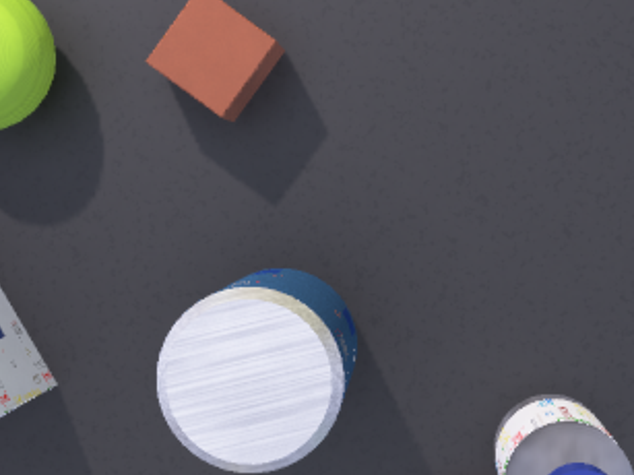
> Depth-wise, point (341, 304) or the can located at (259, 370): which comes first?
The can located at (259, 370)
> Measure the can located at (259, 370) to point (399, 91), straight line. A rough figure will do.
0.17 m
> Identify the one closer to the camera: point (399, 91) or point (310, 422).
Point (310, 422)
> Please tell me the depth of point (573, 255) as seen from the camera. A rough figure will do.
0.60 m
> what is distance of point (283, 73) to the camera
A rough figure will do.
0.60 m
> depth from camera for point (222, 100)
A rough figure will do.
0.57 m
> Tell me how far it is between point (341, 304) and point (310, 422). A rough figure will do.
0.11 m
